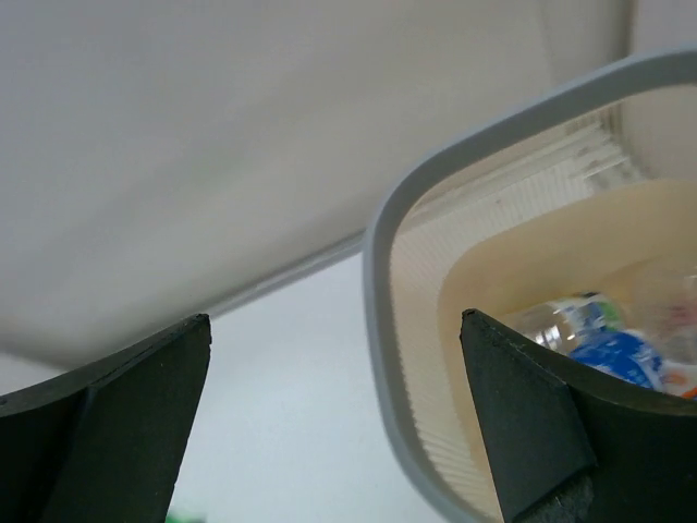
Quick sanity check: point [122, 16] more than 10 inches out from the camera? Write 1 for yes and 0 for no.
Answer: 1
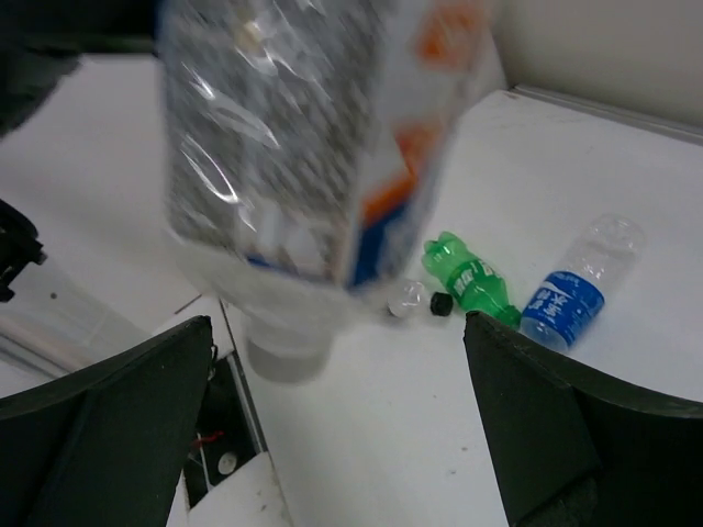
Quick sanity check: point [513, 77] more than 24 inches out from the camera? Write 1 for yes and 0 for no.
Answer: 1
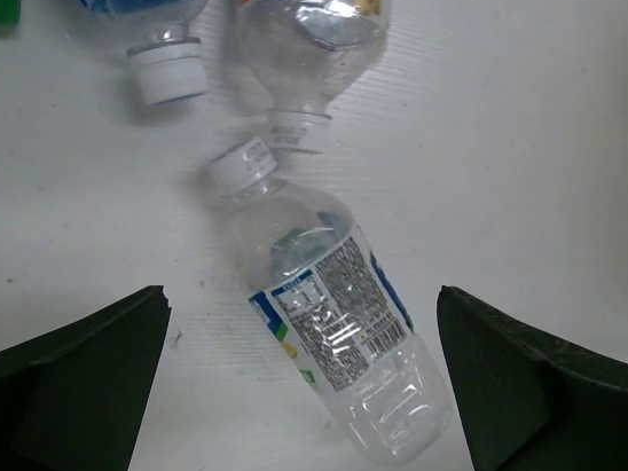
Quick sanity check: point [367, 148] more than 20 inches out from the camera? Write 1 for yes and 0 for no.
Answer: 0
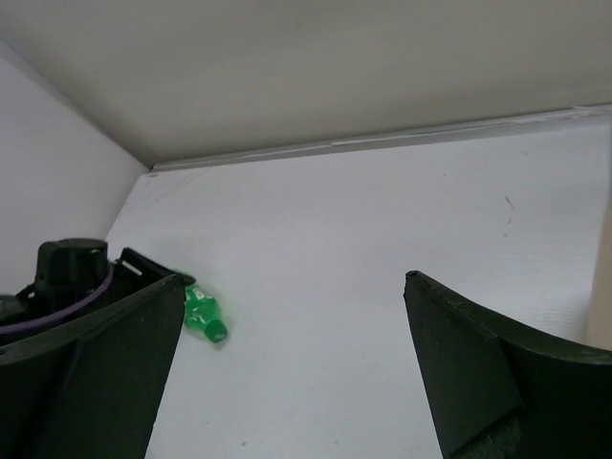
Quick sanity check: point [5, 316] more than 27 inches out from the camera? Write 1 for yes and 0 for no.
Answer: 0
